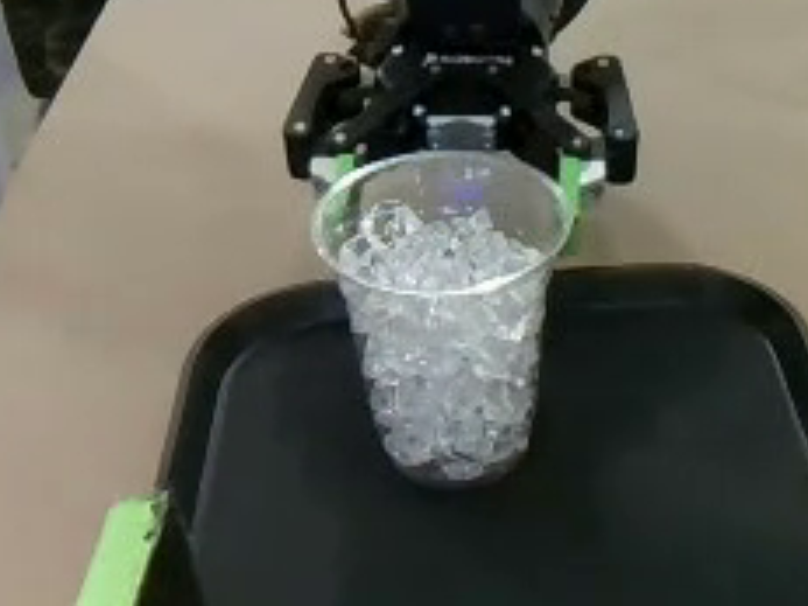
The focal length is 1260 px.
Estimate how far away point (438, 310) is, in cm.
41.1
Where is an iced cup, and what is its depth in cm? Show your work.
Pixel: (445, 243)
Opposite edges: (393, 461), (457, 156)
Size in the image = √((457 - 393)² + (461 - 156)²) = 312 px
Real size ≈ 11.8 cm
Distance from the camera = focal length × real size / size in the image = 1260 × 11.8 / 312 = 47.7 cm
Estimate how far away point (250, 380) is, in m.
0.52
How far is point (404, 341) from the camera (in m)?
0.42
